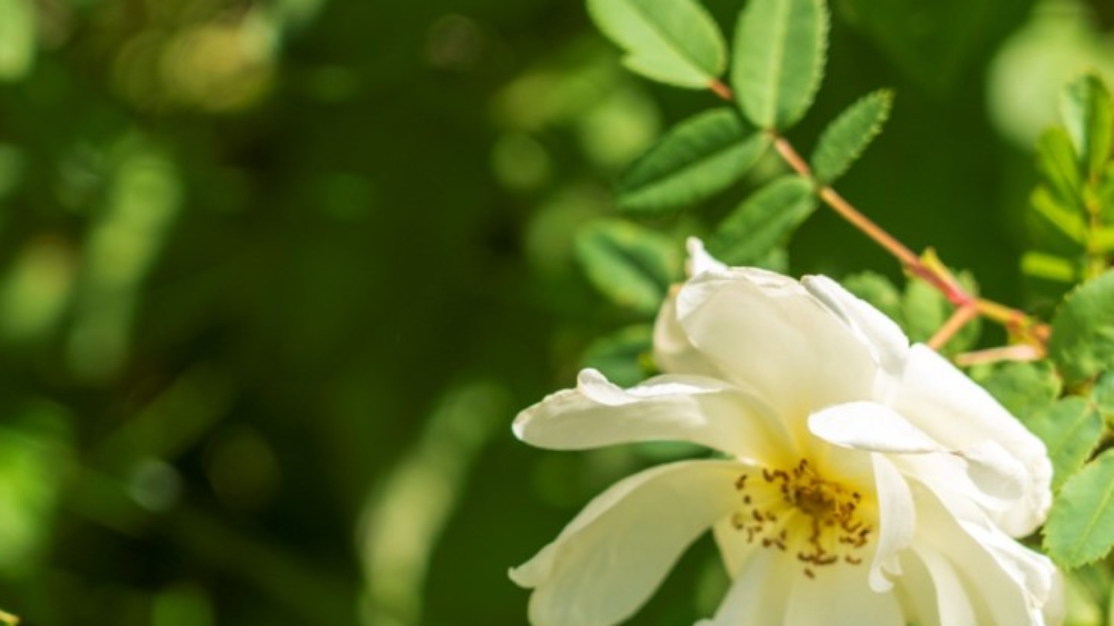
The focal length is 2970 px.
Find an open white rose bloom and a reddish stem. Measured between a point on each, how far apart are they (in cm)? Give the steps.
Open white rose bloom: pixel (811, 529), depth ~ 28.1 cm
Reddish stem: pixel (898, 249), depth ~ 27.6 cm
Offset in the image plane ~ 2.7 cm
Depth offset = 28.1 - 27.6 = 0.5 cm
Total distance = sqrt(offset in the image plane**2 + depth offset**2) = sqrt(2.7**2 + 0.5**2) = 2.7 cm
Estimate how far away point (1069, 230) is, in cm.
29.1
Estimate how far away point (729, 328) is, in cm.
26.6
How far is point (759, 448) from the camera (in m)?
0.28
